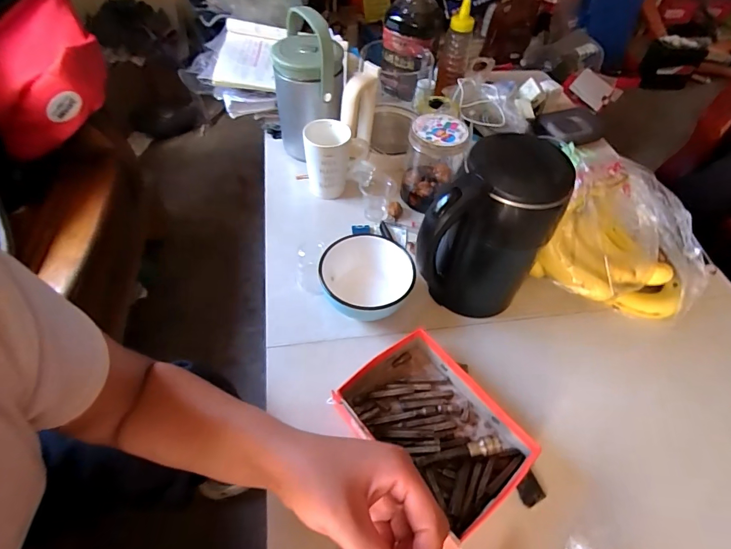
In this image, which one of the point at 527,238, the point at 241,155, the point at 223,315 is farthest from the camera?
the point at 241,155

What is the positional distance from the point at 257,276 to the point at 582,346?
86.2 cm

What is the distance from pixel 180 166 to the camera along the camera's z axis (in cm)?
152.7

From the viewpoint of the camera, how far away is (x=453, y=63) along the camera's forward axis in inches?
36.61

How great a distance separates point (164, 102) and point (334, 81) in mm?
1141

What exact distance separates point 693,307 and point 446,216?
472 mm

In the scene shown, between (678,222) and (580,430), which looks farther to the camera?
(678,222)

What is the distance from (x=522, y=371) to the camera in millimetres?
560

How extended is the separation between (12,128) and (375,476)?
1.060 m

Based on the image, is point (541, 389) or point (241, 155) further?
point (241, 155)

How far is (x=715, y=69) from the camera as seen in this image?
78.12 inches

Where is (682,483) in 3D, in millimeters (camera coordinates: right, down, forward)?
(384, 253, 478)

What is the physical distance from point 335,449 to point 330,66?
2.116 ft

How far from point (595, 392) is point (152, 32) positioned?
1.752 metres

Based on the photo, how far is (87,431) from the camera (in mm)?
341

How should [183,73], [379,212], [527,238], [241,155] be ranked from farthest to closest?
[241,155], [183,73], [379,212], [527,238]

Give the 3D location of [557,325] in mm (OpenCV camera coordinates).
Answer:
(296, 79, 611)

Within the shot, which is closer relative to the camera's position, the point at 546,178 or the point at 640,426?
the point at 546,178

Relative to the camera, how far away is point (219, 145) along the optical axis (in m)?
1.593

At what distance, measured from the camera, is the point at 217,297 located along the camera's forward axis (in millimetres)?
1127

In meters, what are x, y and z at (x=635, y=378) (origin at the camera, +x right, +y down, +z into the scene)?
(0.378, 0.145, 0.554)

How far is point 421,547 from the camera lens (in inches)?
9.40

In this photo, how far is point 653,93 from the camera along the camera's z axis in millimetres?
1960
